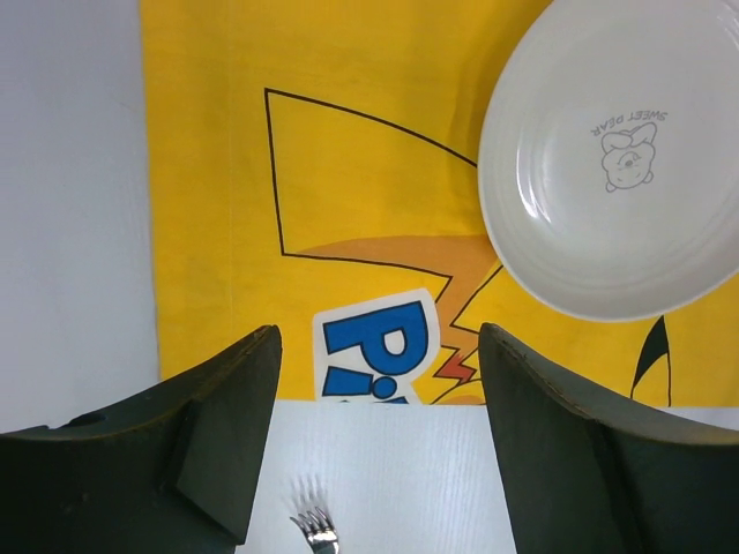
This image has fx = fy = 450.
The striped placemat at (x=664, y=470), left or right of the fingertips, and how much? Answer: Striped placemat not visible
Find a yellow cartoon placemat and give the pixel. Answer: (x=231, y=231)
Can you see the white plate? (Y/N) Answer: Y
